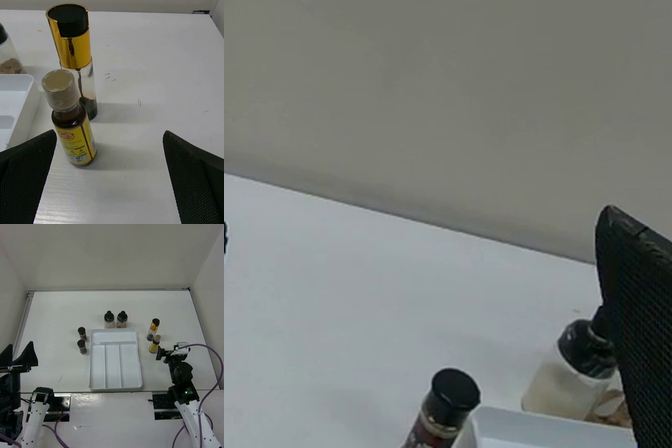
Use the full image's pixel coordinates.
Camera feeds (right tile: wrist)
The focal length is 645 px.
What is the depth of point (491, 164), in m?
0.901
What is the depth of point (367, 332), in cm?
67.0
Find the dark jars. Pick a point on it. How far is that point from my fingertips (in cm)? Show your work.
Where the fingertips would meet: pixel (405, 213), depth: about 14.9 cm
Dark jars: pixel (435, 424), depth: about 50.9 cm
Ahead = object depth - fingertip depth = 50.9 - 14.9 = 36.0 cm
Right of the fingertips: about 0.9 cm
Down from the fingertips: about 20.8 cm
Total distance = sqrt(ahead^2 + right^2 + down^2) = sqrt(36.0^2 + 0.9^2 + 20.8^2) = 41.6 cm
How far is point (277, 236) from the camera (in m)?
0.756
